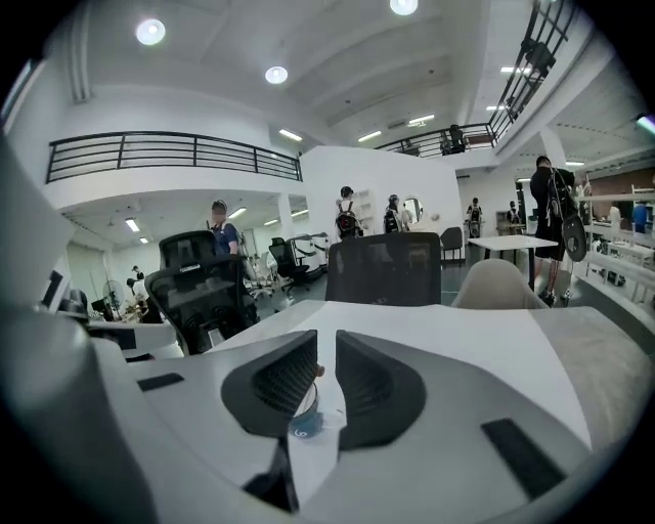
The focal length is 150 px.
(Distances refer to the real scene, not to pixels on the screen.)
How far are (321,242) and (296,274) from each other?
3.770 feet

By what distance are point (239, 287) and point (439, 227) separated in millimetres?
3273

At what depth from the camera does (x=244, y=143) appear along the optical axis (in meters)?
2.928

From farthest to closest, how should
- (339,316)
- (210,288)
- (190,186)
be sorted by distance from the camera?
(190,186) → (210,288) → (339,316)

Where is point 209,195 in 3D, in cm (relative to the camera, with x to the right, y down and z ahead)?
(-250.0, -132.9, 263.6)

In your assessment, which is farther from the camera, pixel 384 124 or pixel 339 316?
pixel 384 124

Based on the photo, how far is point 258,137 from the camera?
3241mm

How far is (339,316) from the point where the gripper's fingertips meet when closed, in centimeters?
41.7

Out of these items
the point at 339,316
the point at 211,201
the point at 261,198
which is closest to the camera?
the point at 339,316

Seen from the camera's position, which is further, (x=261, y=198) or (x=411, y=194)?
(x=261, y=198)

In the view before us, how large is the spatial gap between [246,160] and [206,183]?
116.9 cm

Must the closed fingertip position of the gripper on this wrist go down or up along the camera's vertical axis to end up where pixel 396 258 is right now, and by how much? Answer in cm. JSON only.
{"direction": "up", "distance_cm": 5.7}

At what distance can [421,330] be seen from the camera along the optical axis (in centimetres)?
34.0

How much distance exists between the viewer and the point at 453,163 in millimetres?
2784

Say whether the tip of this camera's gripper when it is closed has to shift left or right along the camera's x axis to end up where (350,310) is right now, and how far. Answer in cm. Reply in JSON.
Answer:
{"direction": "right", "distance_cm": 8.2}

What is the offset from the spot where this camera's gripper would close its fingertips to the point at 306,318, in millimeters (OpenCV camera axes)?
(-73, 158, 422)

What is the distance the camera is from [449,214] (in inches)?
95.93

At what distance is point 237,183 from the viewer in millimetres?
2823

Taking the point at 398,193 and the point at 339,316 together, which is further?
the point at 398,193

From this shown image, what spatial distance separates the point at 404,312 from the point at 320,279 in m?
2.947

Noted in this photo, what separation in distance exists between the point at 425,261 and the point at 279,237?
2.950m

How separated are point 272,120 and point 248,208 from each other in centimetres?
268.9

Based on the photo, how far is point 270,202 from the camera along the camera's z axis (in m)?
3.985

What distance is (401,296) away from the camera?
485 millimetres

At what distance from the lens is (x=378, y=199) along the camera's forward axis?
3.077 meters

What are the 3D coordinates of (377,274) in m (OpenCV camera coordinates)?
(0.176, 0.056, 0.550)

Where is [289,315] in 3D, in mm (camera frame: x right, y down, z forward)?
(-155, 219, 574)
